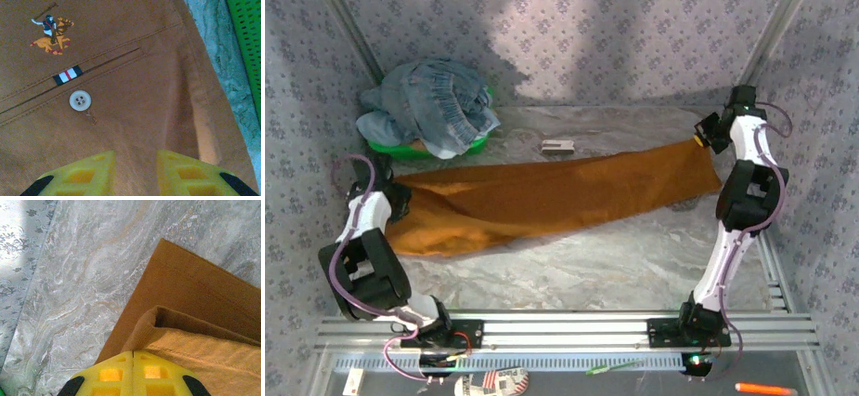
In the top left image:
### alignment move for the green basket at pixel [244, 45]? I need it in centimetres. Tell me briefly.
14.6 centimeters right and 4.5 centimeters up, roughly.

### Robot self-check: advance 10 centimeters in gripper direction; still short of the green basket at pixel [244, 45]? Reply YES or NO.
YES.

